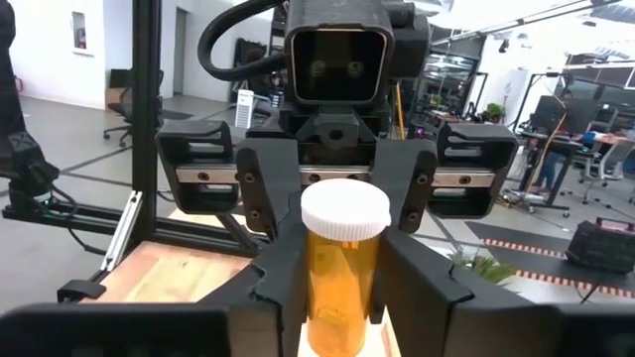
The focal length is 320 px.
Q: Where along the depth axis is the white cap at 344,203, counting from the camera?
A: 9.6 cm
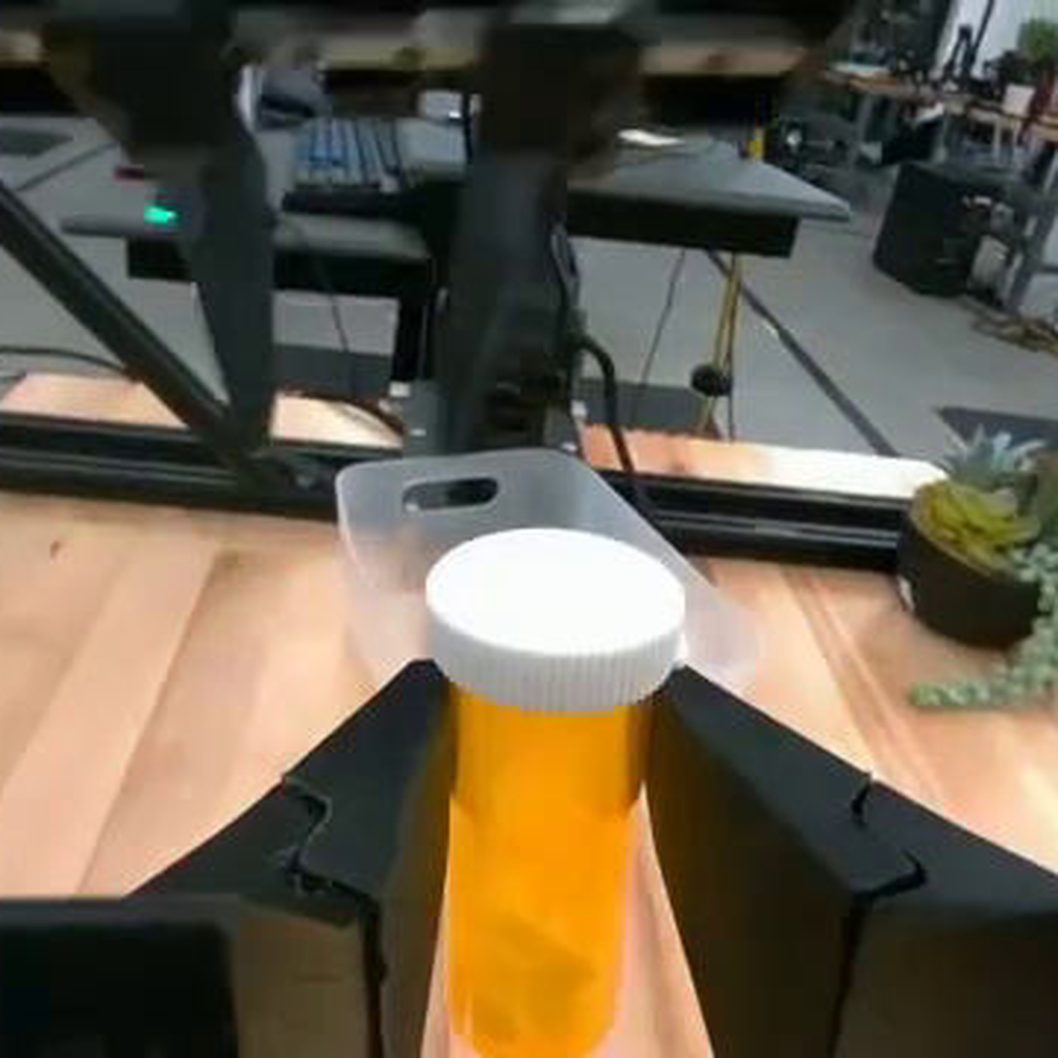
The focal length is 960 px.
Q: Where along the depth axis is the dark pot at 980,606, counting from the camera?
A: 52.8 cm
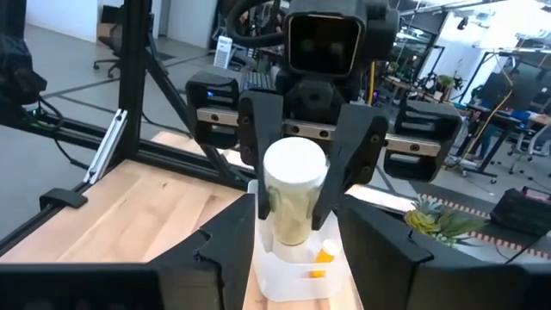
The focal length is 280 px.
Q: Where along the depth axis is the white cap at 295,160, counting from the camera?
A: 12.2 cm
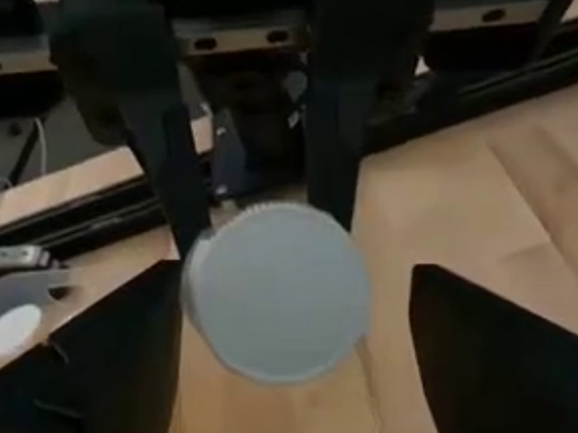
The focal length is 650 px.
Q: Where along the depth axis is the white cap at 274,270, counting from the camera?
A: 9.2 cm
